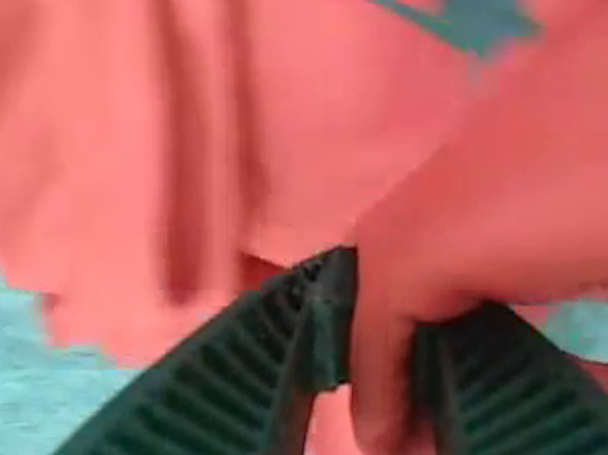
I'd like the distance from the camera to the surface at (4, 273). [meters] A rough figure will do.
Estimated at 0.21 m.

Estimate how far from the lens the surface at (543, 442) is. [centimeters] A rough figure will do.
9 cm, roughly.

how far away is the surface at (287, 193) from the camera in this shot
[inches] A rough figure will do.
It's roughly 7 in from the lens.

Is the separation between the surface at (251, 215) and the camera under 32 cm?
yes

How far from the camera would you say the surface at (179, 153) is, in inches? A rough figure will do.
It's about 7 in away.

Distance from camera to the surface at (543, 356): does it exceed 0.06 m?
yes

